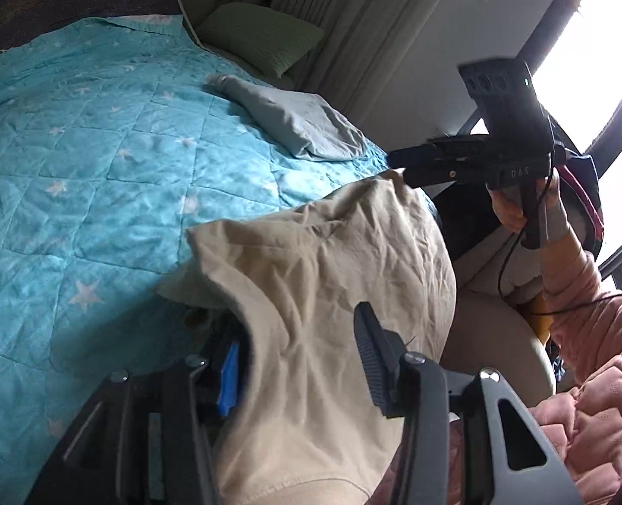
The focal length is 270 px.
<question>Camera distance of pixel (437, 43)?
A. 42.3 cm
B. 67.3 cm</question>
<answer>B</answer>
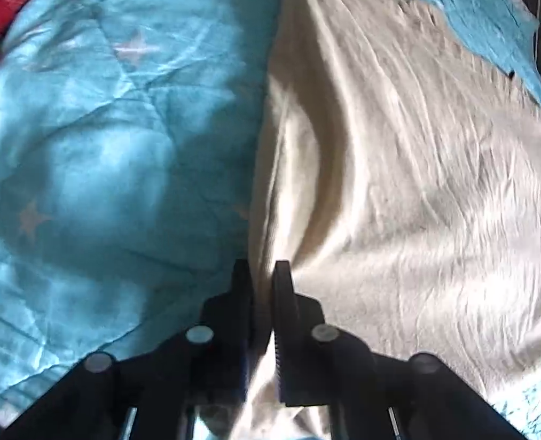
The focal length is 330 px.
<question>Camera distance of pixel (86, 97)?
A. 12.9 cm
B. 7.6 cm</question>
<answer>A</answer>
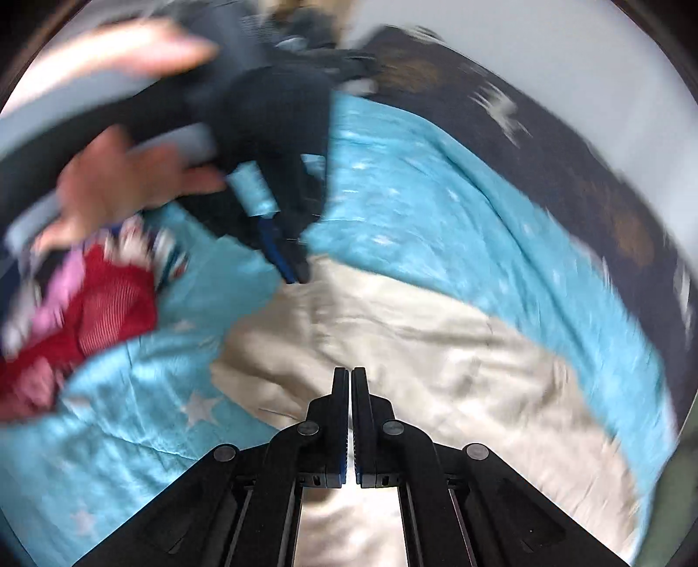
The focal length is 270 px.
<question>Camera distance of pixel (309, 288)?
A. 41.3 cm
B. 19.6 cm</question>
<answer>B</answer>
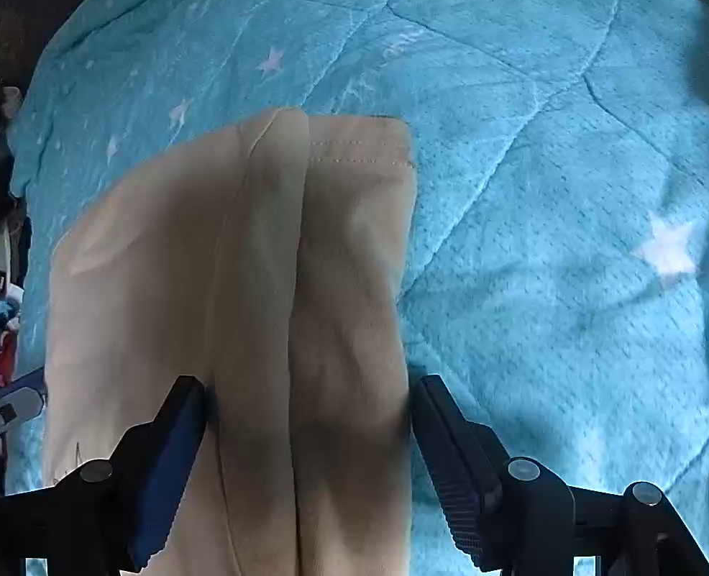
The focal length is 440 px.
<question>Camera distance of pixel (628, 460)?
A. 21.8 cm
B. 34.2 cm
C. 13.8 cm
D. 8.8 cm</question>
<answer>D</answer>
